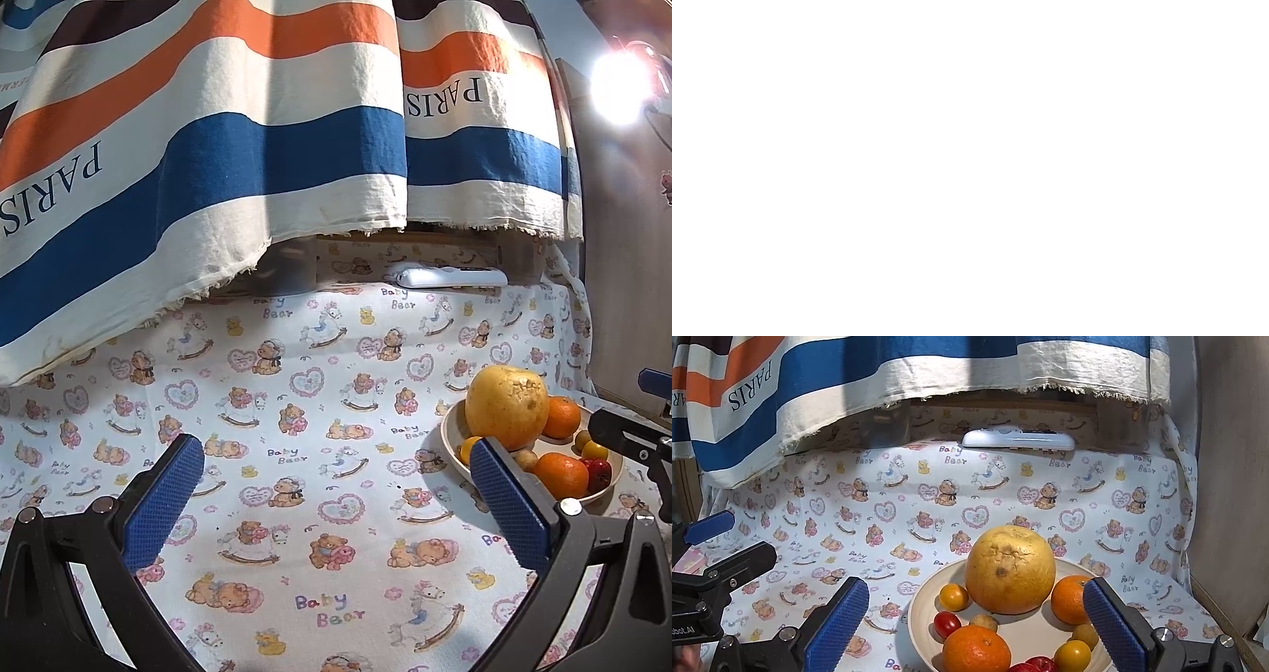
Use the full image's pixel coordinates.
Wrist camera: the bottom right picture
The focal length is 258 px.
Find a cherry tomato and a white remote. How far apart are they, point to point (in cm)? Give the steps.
Cherry tomato: pixel (947, 624), depth ≈ 19.7 cm
White remote: pixel (1019, 440), depth ≈ 29.8 cm
Offset in the image plane ≈ 19.1 cm
Depth offset = 29.8 − 19.7 = 10.1 cm
Distance = √(offset in the image plane² + depth offset²) = √(19.1² + 10.1²) = 21.6 cm
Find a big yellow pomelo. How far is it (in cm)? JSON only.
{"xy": [1010, 570], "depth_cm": 20.4}
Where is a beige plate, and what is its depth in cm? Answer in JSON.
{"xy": [1031, 645], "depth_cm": 19.3}
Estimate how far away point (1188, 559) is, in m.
0.276
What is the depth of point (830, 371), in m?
0.247
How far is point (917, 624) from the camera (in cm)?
19.9
